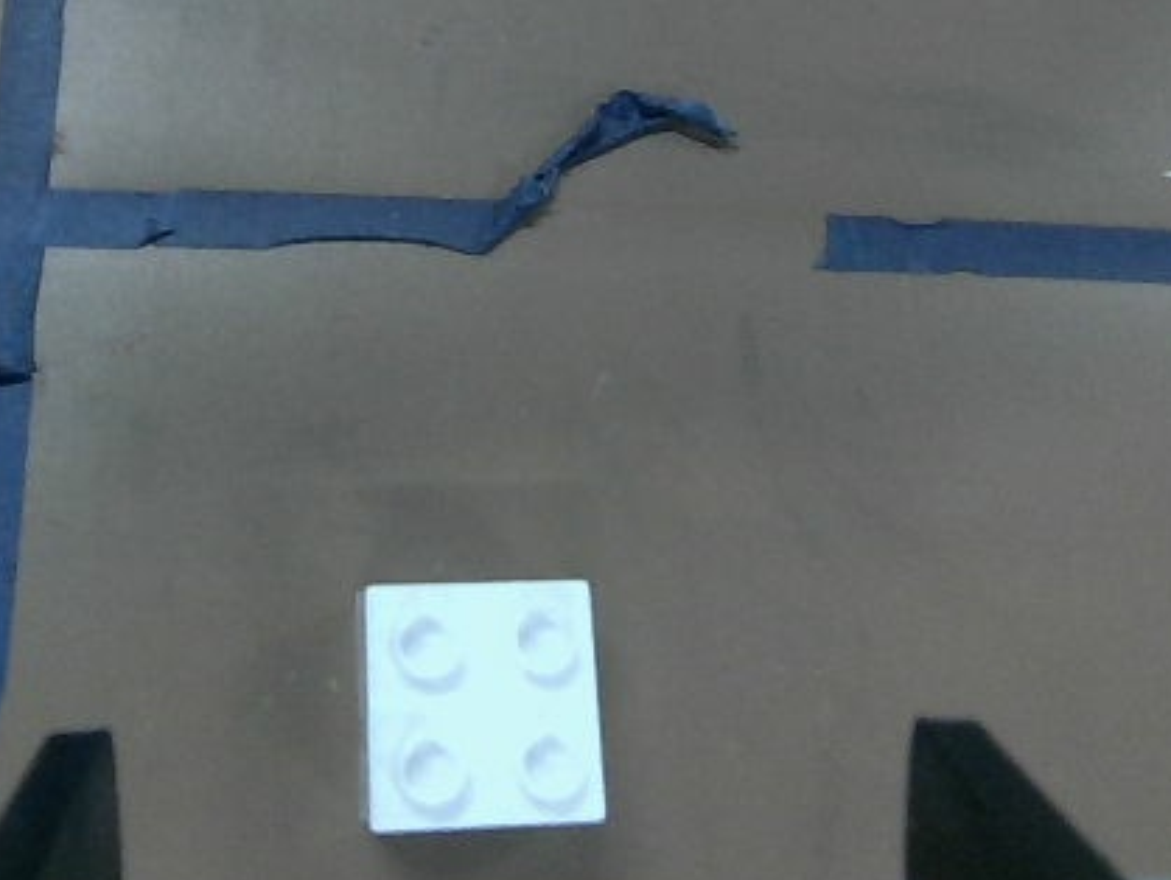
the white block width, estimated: 32 millimeters
